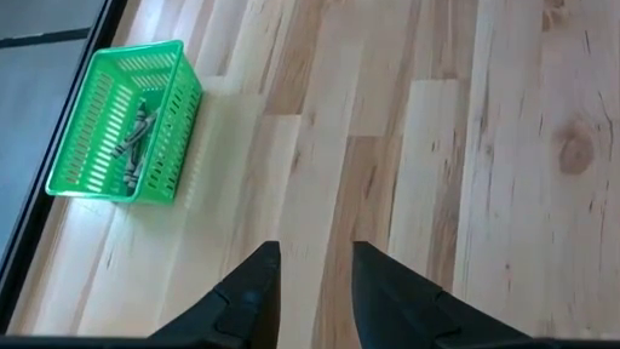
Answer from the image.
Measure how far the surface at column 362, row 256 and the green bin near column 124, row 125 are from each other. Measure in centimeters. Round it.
About 38 cm
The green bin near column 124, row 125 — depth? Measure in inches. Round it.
About 16 in
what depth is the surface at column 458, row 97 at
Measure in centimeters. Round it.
About 30 cm
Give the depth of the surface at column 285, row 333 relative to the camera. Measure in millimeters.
About 280 mm
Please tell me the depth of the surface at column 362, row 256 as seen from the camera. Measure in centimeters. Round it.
About 9 cm
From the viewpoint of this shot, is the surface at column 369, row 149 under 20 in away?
Yes
